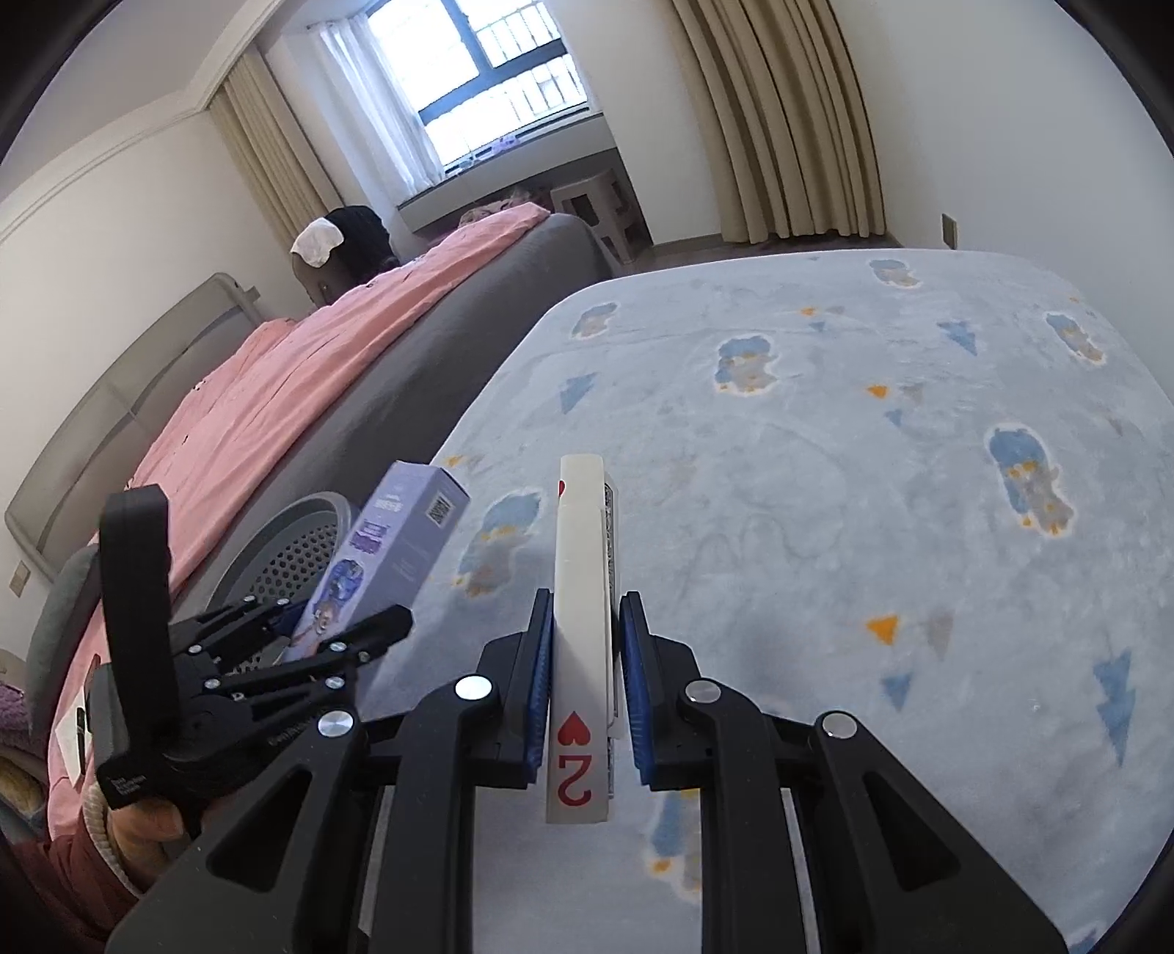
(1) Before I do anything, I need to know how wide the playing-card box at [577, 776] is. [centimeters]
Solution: 1.4 centimeters.
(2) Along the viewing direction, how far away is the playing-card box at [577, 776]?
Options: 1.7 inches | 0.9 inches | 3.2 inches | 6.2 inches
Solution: 3.2 inches
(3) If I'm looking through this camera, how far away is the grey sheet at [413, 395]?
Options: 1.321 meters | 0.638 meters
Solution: 0.638 meters
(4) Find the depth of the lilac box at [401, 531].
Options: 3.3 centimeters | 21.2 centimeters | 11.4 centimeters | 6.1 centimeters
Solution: 21.2 centimeters
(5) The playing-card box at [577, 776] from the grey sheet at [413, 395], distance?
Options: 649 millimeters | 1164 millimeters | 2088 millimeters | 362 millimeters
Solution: 649 millimeters
